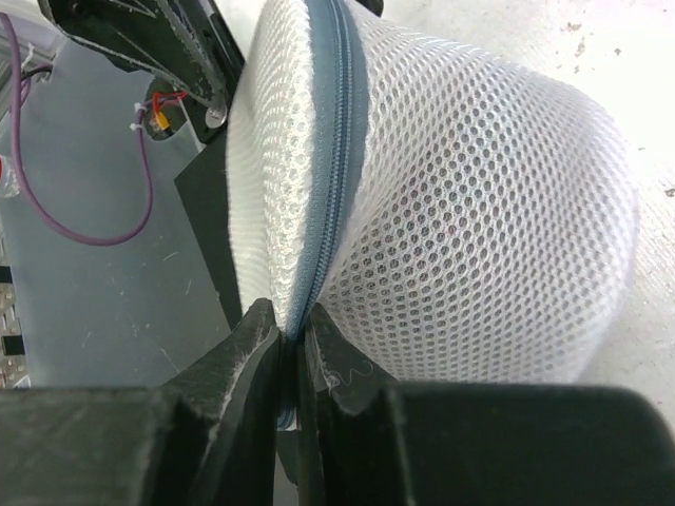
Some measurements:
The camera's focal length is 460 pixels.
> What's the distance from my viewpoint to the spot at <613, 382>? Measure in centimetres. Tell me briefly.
From the lens, the spot at <613, 382> is about 27.9cm away.
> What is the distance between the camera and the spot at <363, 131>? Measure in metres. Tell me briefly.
Relative to the camera, the spot at <363, 131> sits at a depth of 0.114m.
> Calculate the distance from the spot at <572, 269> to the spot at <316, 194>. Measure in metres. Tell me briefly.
The spot at <572, 269> and the spot at <316, 194> are 0.097m apart.
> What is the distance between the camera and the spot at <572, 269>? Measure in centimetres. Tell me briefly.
The camera is separated from the spot at <572, 269> by 15.6cm.
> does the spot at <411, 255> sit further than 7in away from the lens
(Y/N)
N
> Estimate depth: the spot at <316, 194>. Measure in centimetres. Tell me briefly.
Looking through the camera, the spot at <316, 194> is about 10.7cm away.
